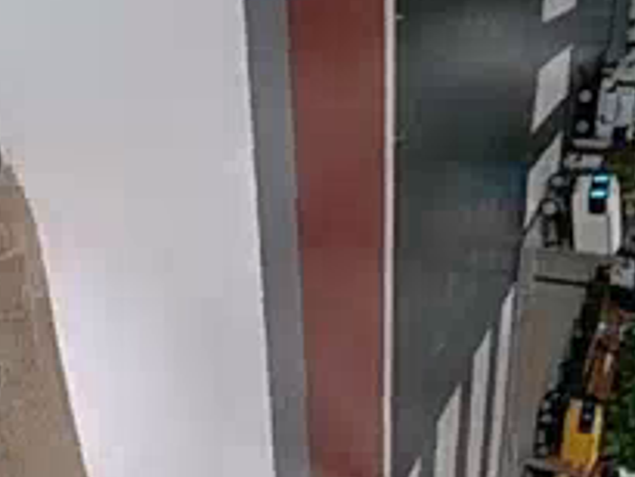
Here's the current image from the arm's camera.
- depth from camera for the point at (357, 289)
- That's 2.972m.
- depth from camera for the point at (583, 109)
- That's 9.574m.
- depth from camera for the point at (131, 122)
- That's 0.332m.
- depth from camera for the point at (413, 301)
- That's 3.789m.
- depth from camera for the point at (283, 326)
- That's 2.346m.
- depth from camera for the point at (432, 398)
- That's 4.481m.
